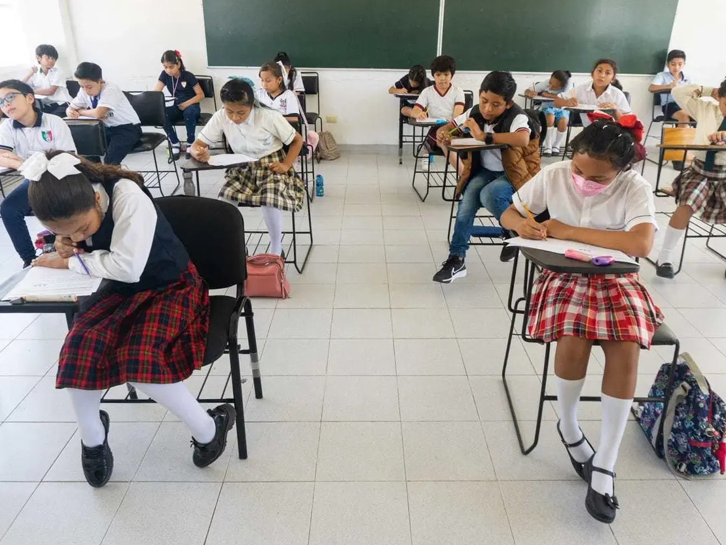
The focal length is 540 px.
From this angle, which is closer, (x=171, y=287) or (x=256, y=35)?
(x=171, y=287)

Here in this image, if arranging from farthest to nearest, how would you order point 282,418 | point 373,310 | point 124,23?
1. point 124,23
2. point 373,310
3. point 282,418

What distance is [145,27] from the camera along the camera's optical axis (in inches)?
242

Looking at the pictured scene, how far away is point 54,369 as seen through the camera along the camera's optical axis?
7.85 feet

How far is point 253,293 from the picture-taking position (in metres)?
2.99

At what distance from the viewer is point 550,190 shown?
1.83 m

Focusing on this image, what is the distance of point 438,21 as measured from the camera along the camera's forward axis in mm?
6078

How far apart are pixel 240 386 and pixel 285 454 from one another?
1.05 ft

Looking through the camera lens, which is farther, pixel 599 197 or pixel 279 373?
pixel 279 373

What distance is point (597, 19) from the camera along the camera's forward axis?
610cm

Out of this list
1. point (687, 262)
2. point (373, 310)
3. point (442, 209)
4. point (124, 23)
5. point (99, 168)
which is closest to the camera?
point (99, 168)

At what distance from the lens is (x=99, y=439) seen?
68.7 inches

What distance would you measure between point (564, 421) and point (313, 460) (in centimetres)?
86

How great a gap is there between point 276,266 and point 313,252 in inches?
28.6

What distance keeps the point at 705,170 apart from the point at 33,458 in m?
3.57

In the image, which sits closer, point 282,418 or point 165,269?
point 165,269

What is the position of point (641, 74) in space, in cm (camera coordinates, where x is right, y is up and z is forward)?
(329, 234, 633)

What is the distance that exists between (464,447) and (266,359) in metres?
0.98

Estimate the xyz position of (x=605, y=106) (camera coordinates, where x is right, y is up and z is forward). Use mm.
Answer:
(2184, 1492, 4811)

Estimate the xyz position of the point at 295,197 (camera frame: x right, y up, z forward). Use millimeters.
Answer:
(-392, 437, 3141)

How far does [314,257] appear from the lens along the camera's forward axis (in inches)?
141

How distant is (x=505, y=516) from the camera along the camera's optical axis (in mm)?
1655

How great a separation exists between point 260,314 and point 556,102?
3.86 metres
